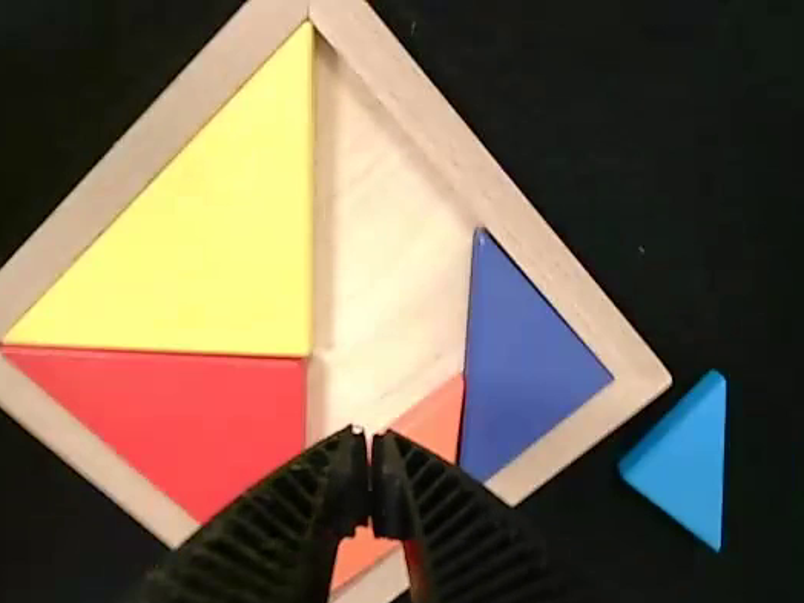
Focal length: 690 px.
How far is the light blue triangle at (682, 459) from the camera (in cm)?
16.4
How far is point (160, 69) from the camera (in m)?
0.147
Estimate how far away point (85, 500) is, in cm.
17.8
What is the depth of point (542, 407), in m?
0.171
